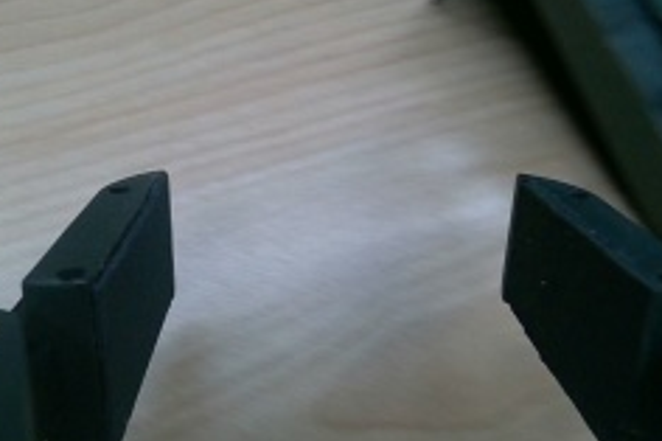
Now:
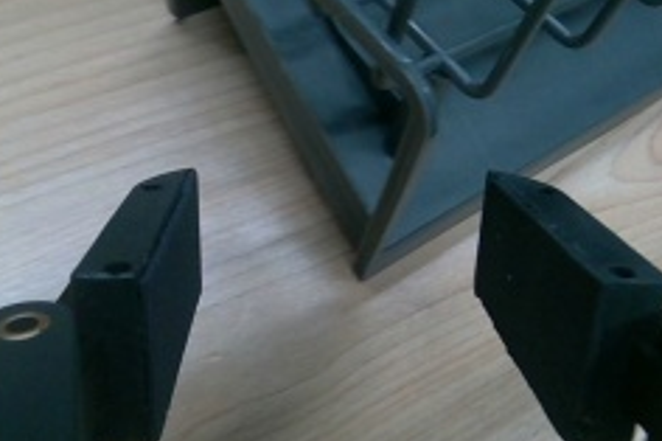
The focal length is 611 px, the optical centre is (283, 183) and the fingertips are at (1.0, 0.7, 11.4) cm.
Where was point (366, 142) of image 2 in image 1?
out of view
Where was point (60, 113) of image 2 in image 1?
[332, 85]
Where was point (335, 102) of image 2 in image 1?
[654, 81]
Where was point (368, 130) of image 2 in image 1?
out of view
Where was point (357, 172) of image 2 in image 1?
out of view
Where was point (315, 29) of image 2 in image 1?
[628, 7]
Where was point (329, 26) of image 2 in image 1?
[642, 5]
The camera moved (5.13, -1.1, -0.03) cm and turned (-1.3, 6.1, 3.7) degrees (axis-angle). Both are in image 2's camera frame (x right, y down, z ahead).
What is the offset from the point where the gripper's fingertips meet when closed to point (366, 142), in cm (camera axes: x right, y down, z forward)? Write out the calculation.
Same point in image 1: out of view, so can't triangulate
Estimated depth ≈ 13.0 cm
Right of the camera = (x − centre x) × depth ÷ focal length = (366 − 283) × 13.0 ÷ 611 = 1.8 cm
Down from the camera = (y − centre y) × depth ÷ focal length = (142 − 183) × 13.0 ÷ 611 = -0.9 cm
Offset = (right, down, depth) − fingertips = (1.8, -0.9, 13.0) − (1.0, 0.7, 11.4) = (0.8, -1.6, 1.6) cm
Would closing now pinch that exact spot? no
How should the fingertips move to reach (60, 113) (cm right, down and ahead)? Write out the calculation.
Same point in image 1: (332, 85)
Lens distortion: small
Without the rotation = (332, 85) rotated by (1.3, -6.1, -3.7) degrees = (260, 70)
Disparity in x = 260 − 60 = 200 px
Pixels from centre = 260 − 283 = -23 px
Depth = (focal length × move right − pixels from centre × move ahead) ÷ disparity = (611 × 5.13 − (-23) × (-0.03)) ÷ 200 = (3134.43 − 0.69) ÷ 200 = 3133.74 ÷ 200 = 15.7 cm
Right of the camera = (x − centre x) × depth ÷ focal length = (60 − 283) × 15.7 ÷ 611 = -5.7 cm
Down from the camera = (y − centre y) × depth ÷ focal length = (113 − 183) × 15.7 ÷ 611 = -1.8 cm
Offset = (right, down, depth) − fingertips = (-5.7, -1.8, 15.7) − (1.0, 0.7, 11.4) = (-6.7, -2.5, 4.3) cm
Would closing now pinch that exact spot? no
